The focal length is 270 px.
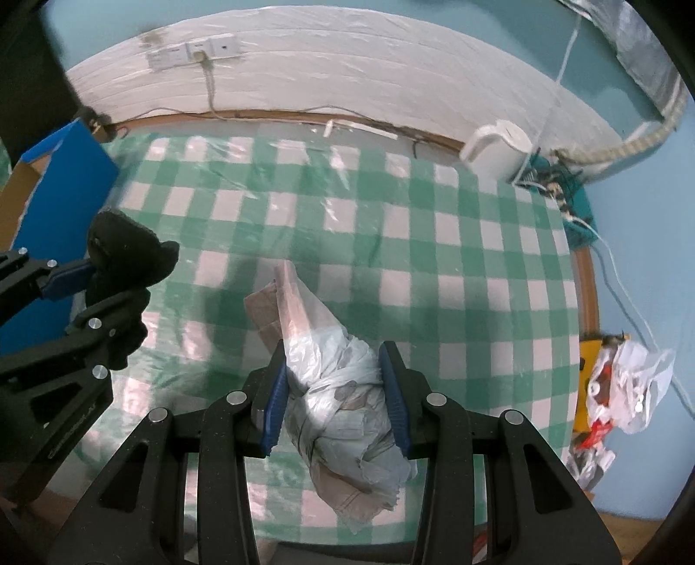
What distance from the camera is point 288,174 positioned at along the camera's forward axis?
264 mm

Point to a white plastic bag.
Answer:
(626, 387)

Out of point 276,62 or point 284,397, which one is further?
point 276,62

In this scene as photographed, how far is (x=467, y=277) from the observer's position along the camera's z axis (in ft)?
0.853

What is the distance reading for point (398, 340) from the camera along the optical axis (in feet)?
0.785

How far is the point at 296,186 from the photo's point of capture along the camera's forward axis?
0.264 m

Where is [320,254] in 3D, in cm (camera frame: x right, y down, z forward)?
(-1.5, -2.6, 25.5)

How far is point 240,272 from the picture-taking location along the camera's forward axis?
9.54 inches

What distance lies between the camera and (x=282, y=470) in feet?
0.600

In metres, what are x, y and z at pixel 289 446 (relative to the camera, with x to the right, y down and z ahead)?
(-0.039, 0.140, 0.194)

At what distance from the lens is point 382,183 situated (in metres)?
0.269

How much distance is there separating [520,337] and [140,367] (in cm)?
39.2

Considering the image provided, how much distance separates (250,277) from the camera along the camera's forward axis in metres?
0.242

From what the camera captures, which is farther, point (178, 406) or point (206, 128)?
point (206, 128)

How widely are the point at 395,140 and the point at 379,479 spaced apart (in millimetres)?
892

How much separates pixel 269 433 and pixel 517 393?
0.890 ft

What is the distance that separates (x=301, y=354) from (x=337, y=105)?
842 mm

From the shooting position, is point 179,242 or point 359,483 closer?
point 359,483
